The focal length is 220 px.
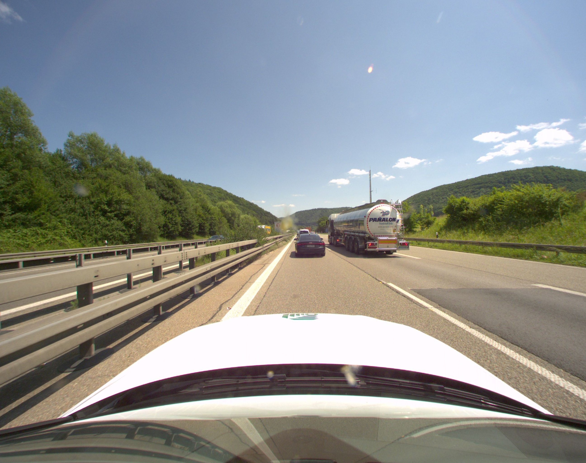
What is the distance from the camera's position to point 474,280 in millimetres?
6618

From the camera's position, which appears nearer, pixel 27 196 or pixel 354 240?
pixel 354 240

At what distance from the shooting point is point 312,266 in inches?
383

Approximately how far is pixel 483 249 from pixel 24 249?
35652 millimetres

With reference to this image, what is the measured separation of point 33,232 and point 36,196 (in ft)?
11.0

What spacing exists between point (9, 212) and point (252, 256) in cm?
2566

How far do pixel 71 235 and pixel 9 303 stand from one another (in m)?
31.3

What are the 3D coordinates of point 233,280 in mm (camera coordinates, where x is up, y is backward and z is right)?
(-1581, -7007, -2035)

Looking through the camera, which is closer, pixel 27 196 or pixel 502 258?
pixel 502 258

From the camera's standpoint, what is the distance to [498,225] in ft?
60.4

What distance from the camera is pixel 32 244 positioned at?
64.4ft

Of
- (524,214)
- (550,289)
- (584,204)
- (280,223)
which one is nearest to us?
(550,289)

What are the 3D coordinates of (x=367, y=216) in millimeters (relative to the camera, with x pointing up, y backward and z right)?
(773, -12622, 4062)

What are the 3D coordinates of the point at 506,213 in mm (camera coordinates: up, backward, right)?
(1378, -18257, 17395)

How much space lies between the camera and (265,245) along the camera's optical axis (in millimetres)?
14303

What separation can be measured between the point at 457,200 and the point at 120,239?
137 feet

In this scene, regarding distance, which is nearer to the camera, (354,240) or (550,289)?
(550,289)

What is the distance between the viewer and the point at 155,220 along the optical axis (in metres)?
35.6

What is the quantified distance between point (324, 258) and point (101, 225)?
29.2 meters

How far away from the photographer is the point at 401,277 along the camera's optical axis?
709 cm

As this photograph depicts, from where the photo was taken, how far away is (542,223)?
15.3 meters

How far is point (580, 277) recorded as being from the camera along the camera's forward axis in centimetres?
683

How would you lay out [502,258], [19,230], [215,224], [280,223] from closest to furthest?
[502,258] → [19,230] → [280,223] → [215,224]
